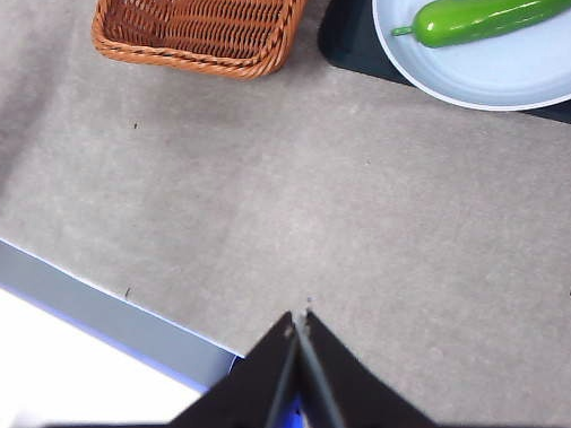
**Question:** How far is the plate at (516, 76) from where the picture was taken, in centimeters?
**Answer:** about 35.5 centimeters

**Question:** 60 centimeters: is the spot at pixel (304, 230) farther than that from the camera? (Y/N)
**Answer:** N

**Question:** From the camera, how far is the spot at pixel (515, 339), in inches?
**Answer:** about 12.8 inches

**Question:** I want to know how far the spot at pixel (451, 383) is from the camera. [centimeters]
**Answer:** about 33.3 centimeters

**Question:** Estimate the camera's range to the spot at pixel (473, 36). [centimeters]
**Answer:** about 35.8 centimeters

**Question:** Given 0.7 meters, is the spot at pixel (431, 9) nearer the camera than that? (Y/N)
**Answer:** Y

